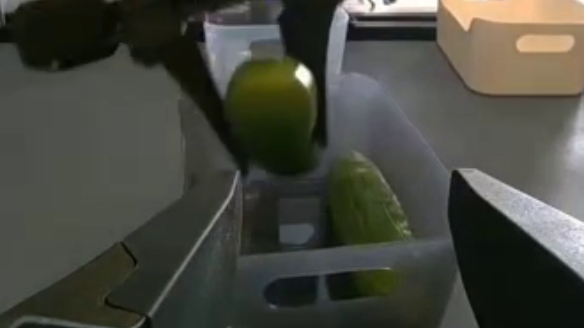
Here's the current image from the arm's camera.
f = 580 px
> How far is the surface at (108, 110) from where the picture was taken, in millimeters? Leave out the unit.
548
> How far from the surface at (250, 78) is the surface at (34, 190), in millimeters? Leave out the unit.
250
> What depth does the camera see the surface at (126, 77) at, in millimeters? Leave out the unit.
628
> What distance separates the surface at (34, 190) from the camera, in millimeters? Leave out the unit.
426
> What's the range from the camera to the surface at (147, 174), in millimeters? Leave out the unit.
446
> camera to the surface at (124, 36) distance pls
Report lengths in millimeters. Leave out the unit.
242
